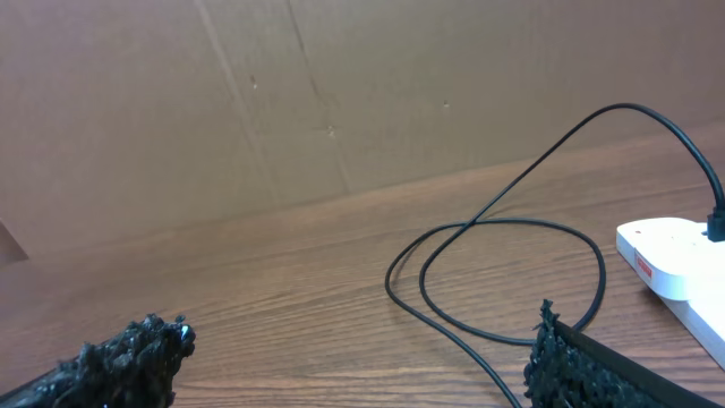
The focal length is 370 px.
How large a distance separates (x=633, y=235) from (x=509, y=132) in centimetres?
28.4

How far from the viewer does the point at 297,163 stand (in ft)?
2.15

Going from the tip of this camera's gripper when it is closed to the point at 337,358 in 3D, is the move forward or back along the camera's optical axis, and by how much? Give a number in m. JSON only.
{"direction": "forward", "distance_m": 0.240}

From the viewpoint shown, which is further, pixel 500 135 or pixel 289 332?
pixel 500 135

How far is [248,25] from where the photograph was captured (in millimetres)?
567

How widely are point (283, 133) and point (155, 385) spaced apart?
580 millimetres

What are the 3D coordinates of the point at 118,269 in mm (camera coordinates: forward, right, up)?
(665, -439, -122)

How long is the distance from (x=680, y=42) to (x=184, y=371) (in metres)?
0.73

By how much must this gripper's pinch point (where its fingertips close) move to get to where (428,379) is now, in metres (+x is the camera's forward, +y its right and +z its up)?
(0.196, 0.055, -0.105)

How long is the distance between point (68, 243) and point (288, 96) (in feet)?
2.13

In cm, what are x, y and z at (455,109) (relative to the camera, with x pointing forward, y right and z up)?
(57.3, 15.1, 14.5)

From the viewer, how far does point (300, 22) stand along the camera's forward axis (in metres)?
0.55

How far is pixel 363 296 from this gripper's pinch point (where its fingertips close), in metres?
0.32

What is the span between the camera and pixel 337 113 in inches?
23.83

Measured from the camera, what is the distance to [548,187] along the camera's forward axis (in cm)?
49.2

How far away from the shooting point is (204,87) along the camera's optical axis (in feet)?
2.04

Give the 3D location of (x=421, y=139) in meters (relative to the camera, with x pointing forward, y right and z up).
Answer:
(0.602, 0.102, 0.102)

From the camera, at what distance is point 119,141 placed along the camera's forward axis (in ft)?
2.28

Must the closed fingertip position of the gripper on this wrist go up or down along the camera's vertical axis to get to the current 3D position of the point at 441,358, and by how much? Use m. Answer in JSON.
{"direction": "down", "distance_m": 0.095}

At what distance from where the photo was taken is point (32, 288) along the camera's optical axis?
70.4 cm

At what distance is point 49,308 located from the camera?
604 millimetres

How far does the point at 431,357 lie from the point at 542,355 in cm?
23.5

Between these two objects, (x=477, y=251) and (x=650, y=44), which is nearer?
(x=477, y=251)

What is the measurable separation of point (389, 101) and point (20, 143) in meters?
0.74

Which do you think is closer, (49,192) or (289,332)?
(289,332)

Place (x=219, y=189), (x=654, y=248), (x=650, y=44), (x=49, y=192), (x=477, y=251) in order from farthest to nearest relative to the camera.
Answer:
(x=49, y=192), (x=219, y=189), (x=650, y=44), (x=477, y=251), (x=654, y=248)

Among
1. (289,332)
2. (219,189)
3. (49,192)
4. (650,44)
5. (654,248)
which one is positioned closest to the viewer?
(654,248)
